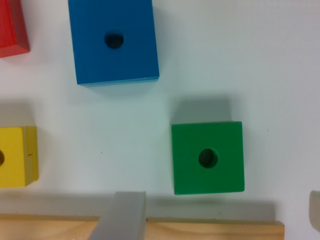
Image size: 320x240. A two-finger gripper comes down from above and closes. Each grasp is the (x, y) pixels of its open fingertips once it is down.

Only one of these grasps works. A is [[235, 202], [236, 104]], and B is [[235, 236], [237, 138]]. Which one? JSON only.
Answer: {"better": "A", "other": "finger_hits_object"}

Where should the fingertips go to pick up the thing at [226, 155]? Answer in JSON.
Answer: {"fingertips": [[158, 156], [248, 152]]}

